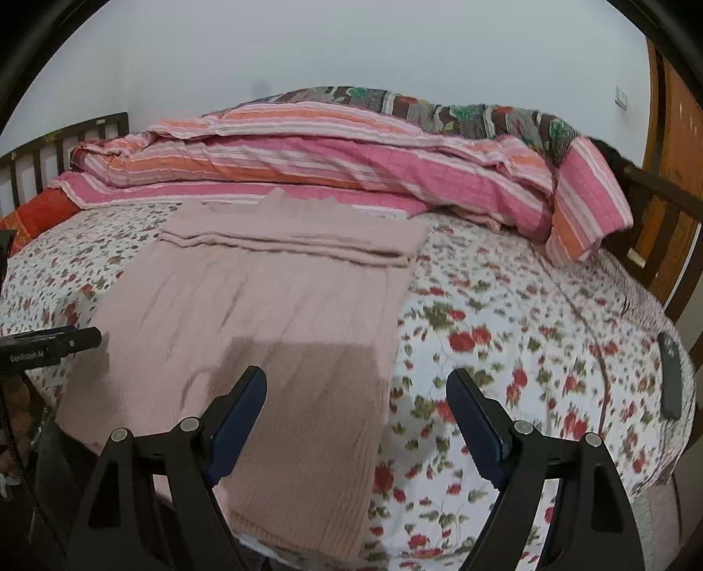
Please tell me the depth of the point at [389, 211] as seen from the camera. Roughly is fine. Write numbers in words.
five hundred three millimetres

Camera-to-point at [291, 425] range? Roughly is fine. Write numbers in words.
one hundred sixty millimetres

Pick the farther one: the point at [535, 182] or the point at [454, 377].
the point at [535, 182]

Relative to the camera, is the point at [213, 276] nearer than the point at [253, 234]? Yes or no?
yes

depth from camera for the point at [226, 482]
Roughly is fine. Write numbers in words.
one hundred twenty millimetres

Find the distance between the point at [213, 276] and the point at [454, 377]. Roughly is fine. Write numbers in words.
two hundred forty-three millimetres

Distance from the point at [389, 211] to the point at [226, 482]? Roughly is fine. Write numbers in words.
four hundred ninety-four millimetres

